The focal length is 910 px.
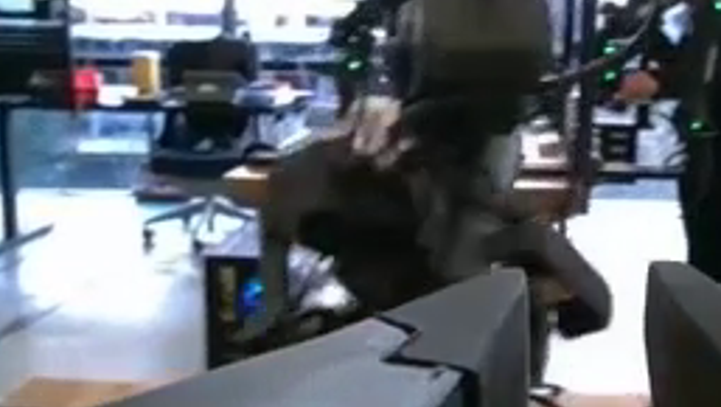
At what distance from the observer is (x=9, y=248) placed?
171.79 inches

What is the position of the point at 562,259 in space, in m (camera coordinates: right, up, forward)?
(0.078, -0.021, 0.344)

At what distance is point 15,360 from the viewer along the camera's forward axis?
10.449 ft

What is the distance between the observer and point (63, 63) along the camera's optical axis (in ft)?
13.453

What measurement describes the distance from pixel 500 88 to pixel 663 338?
0.992 feet

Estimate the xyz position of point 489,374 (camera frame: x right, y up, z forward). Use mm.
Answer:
(11, -14, 77)

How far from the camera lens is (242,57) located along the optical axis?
4.059 meters

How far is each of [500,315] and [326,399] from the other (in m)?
0.030

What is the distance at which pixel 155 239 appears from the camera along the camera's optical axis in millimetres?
4521

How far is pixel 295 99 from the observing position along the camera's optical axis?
4.016m

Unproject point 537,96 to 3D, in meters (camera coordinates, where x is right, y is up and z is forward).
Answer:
(0.080, 0.048, 0.398)

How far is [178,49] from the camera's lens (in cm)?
405.6

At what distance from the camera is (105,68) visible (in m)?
4.175

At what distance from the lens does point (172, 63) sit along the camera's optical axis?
13.298ft
